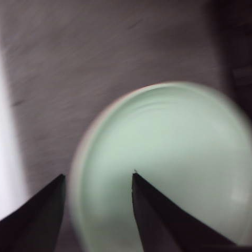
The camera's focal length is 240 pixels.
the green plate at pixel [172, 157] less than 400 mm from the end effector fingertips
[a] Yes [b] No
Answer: [a] Yes
